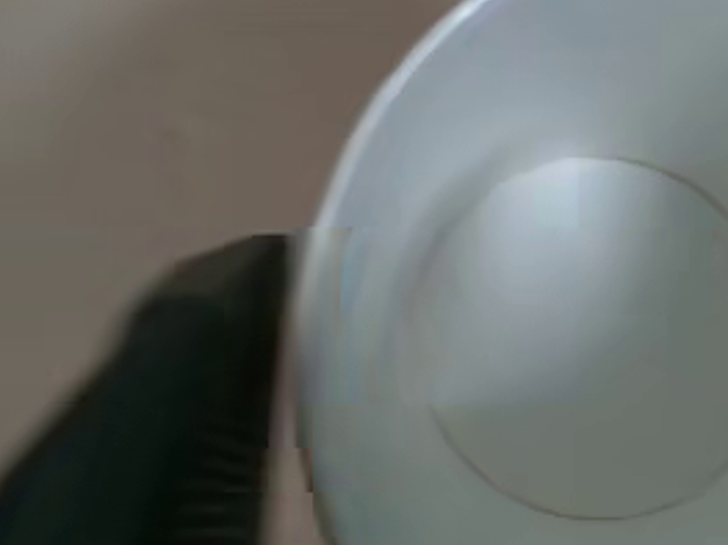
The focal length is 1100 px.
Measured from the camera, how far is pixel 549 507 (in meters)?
0.144

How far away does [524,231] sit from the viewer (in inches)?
5.85

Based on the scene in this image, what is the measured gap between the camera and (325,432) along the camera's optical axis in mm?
86

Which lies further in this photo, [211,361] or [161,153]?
[161,153]

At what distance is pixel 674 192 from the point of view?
0.149 m

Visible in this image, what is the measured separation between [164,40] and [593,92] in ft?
0.228

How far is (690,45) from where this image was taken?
4.33 inches

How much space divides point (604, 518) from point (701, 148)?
0.048 metres

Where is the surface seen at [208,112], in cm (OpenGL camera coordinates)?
(-2.3, 2.4, -16.1)

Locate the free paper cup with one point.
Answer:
(651, 377)

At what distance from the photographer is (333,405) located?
8.9 cm

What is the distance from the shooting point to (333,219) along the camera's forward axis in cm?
8.1

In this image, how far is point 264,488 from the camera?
8.8 centimetres

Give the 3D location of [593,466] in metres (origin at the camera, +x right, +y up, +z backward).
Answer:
(0.030, -0.025, -0.144)

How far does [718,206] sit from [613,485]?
0.040 meters
